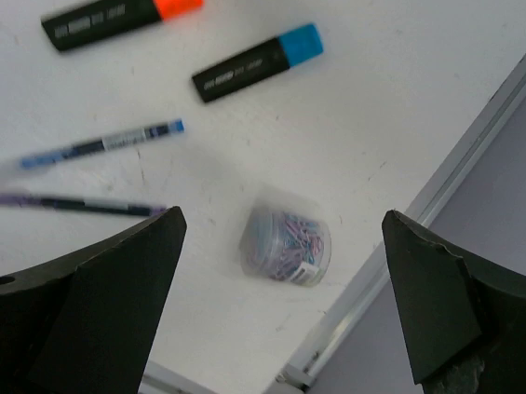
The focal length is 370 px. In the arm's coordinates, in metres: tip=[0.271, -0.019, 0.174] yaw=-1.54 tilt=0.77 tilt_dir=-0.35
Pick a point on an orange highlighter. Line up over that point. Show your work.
Orange highlighter: pixel (155, 0)
Where the gripper would land: (225, 162)
Gap right in the image ≈ -0.046 m
Gap up in the image ≈ 0.115 m
Image right, in the arm's axes = (cos(yaw), sin(yaw)) = (cos(-1.54), sin(-1.54)) = (0.031, -1.000)
Image up, in the arm's axes = (-sin(yaw), cos(yaw)) = (1.000, 0.031)
Move = gap right × image right + gap up × image up = -0.046 × (0.031, -1.000) + 0.115 × (1.000, 0.031) = (0.114, 0.050) m
Goal = tip + move = (0.271, -0.019) + (0.114, 0.050) = (0.385, 0.031) m
Length of the move = √(0.114² + 0.050²) = 0.124 m
Lined up before moving (within 0.02 m)? 0.124 ≥ 0.02, so no
